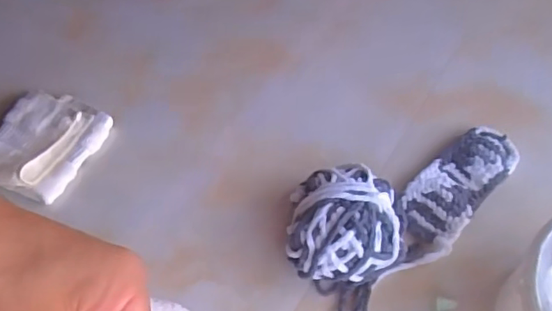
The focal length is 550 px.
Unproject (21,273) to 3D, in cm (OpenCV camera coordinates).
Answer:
(-8.0, 3.7, 17.4)

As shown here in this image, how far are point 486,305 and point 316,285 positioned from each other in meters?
0.198

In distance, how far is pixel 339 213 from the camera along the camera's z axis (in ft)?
2.067

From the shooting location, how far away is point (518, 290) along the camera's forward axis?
21.98 inches

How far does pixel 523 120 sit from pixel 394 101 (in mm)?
182

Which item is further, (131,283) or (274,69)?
(274,69)

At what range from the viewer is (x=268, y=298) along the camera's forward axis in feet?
2.167

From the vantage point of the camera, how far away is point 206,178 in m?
0.765

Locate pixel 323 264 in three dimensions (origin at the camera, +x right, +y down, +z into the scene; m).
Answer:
(0.054, 0.124, 0.628)

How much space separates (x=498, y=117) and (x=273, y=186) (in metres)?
0.335

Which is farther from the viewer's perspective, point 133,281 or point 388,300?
point 388,300

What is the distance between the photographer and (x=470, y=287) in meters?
0.655

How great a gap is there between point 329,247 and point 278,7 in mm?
483

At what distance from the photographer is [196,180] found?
0.762 m

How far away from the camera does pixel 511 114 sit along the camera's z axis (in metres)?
0.783

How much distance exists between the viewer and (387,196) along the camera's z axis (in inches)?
25.95

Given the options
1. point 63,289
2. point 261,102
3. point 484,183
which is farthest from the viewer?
point 261,102

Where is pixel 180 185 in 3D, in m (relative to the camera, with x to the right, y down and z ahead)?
(-0.130, 0.041, 0.755)

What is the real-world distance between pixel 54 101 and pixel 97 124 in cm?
7.5

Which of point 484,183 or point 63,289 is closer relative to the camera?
point 63,289

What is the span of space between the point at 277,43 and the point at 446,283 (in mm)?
440

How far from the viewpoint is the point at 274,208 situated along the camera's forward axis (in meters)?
0.727

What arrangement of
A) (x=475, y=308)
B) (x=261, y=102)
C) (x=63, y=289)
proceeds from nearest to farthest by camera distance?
(x=63, y=289), (x=475, y=308), (x=261, y=102)
